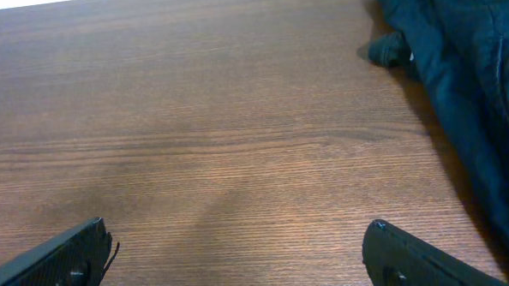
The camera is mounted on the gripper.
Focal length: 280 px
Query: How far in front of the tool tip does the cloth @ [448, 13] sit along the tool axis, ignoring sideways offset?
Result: 23.1 centimeters
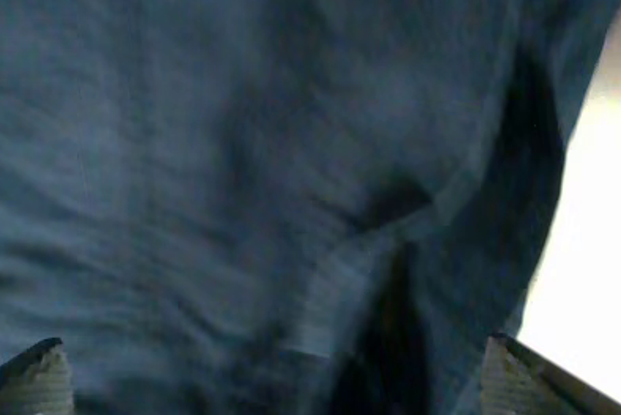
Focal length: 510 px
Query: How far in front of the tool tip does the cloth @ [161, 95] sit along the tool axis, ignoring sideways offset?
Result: 12.2 centimeters
